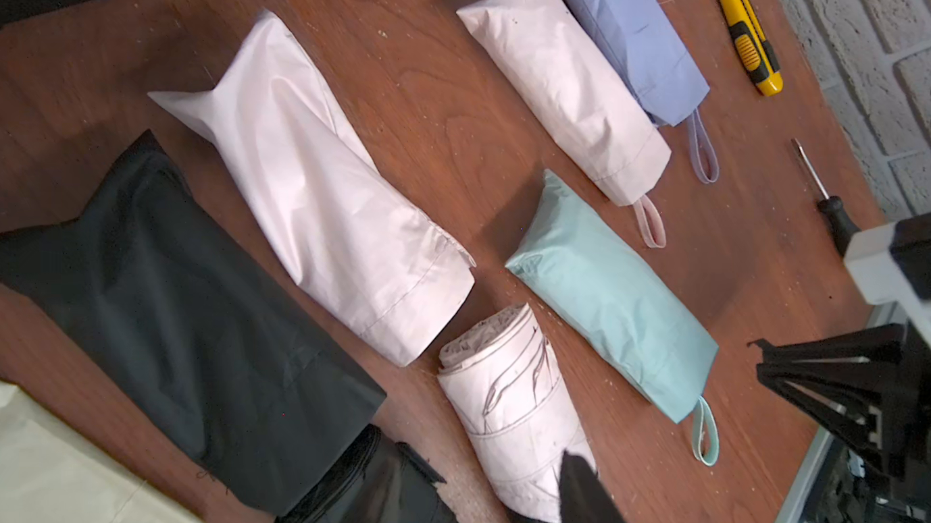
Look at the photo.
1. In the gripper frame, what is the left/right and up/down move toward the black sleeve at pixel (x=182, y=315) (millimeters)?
left: 132 and down: 38
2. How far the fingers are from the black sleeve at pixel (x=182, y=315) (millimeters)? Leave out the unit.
167
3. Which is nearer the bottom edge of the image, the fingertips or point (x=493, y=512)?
point (x=493, y=512)
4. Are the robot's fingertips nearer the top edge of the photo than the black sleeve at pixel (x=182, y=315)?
no
